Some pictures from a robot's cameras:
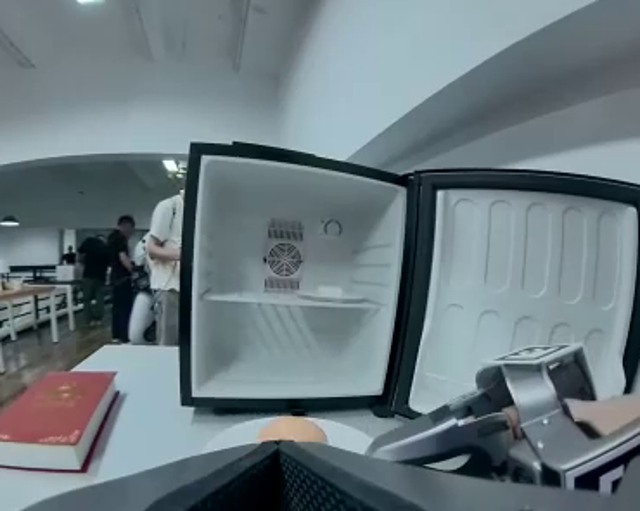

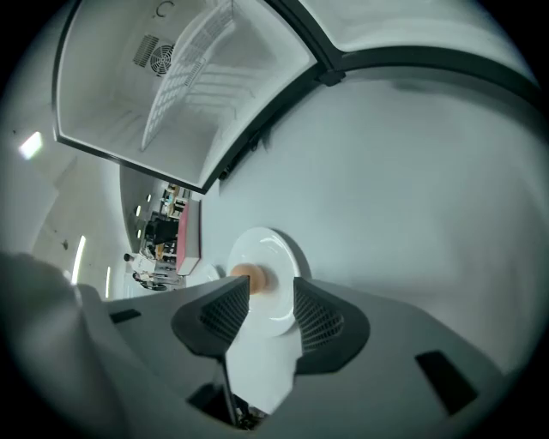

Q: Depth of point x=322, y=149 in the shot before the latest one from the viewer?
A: 1297 mm.
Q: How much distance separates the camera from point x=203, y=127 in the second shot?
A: 354 mm.
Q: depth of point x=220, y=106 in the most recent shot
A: 315 mm.
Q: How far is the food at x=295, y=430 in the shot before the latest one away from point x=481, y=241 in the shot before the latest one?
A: 417 mm.
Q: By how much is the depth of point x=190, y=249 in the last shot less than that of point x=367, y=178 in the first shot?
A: 132 mm.
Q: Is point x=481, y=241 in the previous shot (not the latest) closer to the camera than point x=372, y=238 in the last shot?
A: No.
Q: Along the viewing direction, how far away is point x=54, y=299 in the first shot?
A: 2323 mm.
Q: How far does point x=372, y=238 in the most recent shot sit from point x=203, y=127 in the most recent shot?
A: 520 mm.
